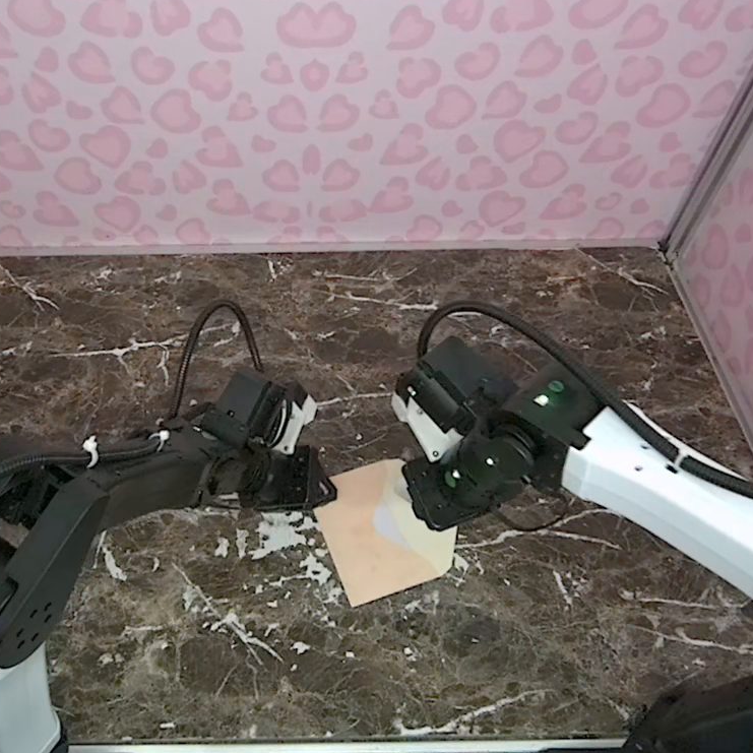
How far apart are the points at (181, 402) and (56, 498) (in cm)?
28.4
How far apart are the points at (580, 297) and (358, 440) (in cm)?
43.9
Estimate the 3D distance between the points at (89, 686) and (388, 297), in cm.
66.8
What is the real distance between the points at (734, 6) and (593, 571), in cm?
72.7
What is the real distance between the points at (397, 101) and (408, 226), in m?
0.238
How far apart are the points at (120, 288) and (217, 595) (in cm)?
51.2
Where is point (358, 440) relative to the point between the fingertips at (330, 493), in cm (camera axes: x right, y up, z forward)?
4.4, 4.8, 9.4
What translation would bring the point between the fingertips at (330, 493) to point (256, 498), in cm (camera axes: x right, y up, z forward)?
-8.7, 1.9, -10.4
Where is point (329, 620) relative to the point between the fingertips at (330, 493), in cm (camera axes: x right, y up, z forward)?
-0.5, -13.1, -5.5
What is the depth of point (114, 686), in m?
0.818
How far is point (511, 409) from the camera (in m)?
0.556
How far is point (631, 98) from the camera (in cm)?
106.4
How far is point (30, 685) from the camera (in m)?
0.588
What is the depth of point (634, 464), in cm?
50.8
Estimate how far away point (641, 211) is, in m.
1.223
